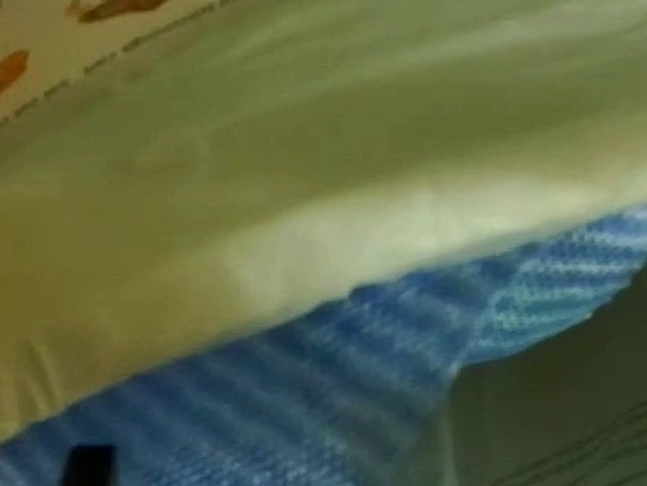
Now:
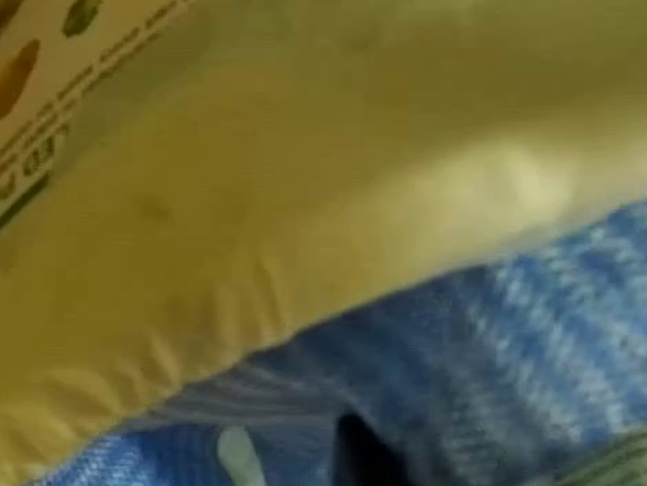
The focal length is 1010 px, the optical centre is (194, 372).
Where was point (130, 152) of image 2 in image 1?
out of view
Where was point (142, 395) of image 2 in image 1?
out of view
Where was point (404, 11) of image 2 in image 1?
[158, 140]
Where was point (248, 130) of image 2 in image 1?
[28, 233]
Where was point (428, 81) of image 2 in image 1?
[171, 199]
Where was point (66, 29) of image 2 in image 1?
out of view
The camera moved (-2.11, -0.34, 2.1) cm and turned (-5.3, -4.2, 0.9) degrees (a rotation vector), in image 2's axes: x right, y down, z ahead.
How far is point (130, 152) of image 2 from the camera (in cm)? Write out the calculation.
In image 1: out of view, so can't triangulate
Estimated depth: about 14.0 cm
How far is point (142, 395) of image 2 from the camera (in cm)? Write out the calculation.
In image 1: out of view, so can't triangulate
Estimated depth: about 13.8 cm
